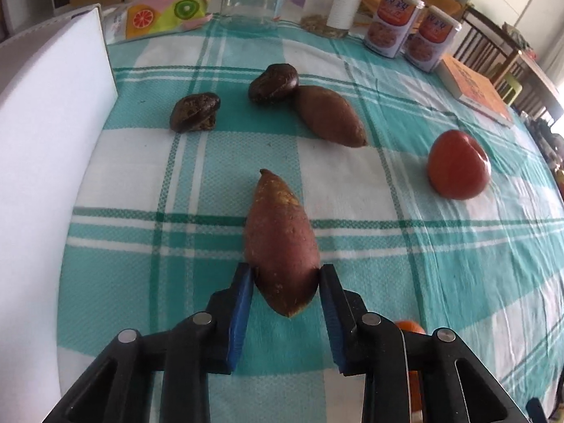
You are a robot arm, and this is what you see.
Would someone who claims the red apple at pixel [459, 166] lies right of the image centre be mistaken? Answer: no
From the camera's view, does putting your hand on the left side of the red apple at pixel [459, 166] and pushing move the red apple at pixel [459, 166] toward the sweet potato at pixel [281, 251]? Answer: no
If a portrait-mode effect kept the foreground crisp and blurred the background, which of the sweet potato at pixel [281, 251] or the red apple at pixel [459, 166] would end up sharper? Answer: the sweet potato
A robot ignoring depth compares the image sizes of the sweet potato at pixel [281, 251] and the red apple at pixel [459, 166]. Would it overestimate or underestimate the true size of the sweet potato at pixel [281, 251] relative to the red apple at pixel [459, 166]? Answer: overestimate
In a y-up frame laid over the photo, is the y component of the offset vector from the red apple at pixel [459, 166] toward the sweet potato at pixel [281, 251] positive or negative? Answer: negative
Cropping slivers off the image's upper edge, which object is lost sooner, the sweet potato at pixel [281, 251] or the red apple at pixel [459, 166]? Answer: the red apple
